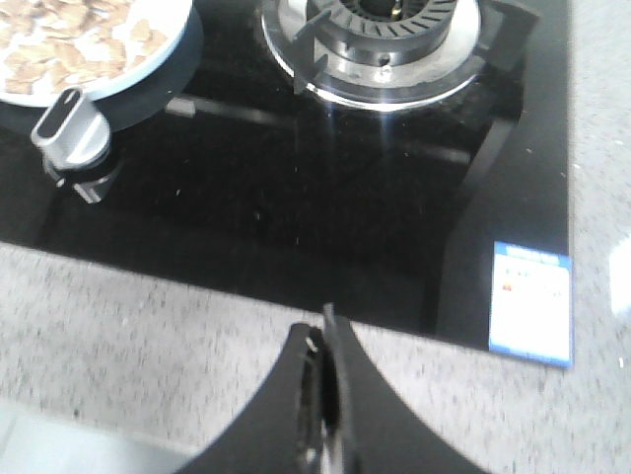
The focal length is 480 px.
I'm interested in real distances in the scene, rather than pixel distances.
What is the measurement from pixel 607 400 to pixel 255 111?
277 millimetres

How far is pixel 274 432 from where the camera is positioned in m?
0.071

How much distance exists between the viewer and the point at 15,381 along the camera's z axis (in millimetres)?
261

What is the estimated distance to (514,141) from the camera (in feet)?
1.102

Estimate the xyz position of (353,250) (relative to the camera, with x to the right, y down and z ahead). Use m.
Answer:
(0.025, 0.015, 0.295)

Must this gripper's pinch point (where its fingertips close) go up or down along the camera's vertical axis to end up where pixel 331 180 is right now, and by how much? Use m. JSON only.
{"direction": "up", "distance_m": 0.062}

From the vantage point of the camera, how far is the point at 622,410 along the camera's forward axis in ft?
0.870

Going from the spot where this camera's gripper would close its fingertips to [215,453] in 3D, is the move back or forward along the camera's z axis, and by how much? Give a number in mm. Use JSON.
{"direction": "back", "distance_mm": 51}

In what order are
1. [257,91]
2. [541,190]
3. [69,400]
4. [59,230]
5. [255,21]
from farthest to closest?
[255,21]
[257,91]
[541,190]
[59,230]
[69,400]

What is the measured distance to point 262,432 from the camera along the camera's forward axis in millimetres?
71

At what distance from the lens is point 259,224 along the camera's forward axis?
30.1 cm

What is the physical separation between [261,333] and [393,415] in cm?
20.9

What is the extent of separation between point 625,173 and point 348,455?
1.141ft

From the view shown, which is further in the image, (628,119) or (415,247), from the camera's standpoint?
(628,119)

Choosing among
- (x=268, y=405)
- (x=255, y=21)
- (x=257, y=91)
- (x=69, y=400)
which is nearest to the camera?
(x=268, y=405)

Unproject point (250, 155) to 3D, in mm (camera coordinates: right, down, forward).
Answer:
(-41, -47, 324)

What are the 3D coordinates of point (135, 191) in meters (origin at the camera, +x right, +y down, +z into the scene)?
(-0.112, -0.022, 0.309)

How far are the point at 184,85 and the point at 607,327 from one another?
31.4 centimetres

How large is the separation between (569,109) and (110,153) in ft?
1.051

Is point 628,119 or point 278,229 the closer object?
point 278,229

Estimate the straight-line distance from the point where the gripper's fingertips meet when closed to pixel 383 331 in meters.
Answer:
0.169

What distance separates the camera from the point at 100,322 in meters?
0.277

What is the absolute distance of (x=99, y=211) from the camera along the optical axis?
0.991 feet

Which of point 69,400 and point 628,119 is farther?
point 628,119

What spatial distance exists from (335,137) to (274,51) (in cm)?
8.5

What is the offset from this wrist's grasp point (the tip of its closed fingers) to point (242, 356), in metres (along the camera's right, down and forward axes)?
(-0.042, 0.041, 0.154)

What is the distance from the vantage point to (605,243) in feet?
1.017
